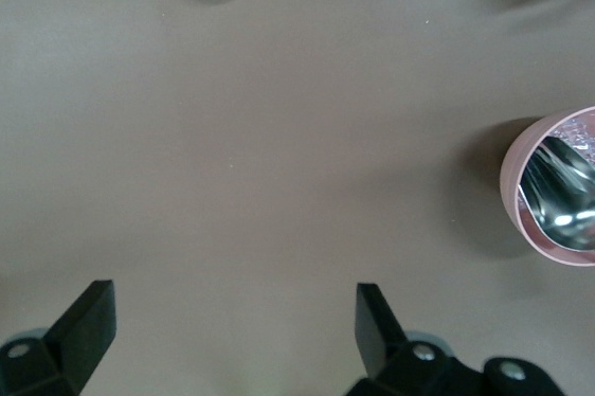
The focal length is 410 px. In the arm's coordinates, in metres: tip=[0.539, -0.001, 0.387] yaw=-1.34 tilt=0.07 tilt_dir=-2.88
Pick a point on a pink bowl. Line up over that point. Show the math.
Pink bowl: pixel (519, 155)
Going straight down, the gripper lands at: (254, 135)
Gap right in the picture ≈ 0.316 m
Gap up in the picture ≈ -0.016 m
Picture right, in the arm's axes = (cos(yaw), sin(yaw)) = (cos(-1.34), sin(-1.34)) = (0.229, -0.973)
Picture up, in the arm's axes = (-sin(yaw), cos(yaw)) = (0.973, 0.229)
Move = gap right · picture right + gap up · picture up = 0.316 · (0.229, -0.973) + (-0.016) · (0.973, 0.229) = (0.057, -0.311) m
New position = tip + move = (0.539, -0.001) + (0.057, -0.311) = (0.596, -0.312) m
Length of the move = √(0.057² + (-0.311)²) = 0.316 m
Lined up before moving (within 0.02 m)? 0.316 ≥ 0.02, so no
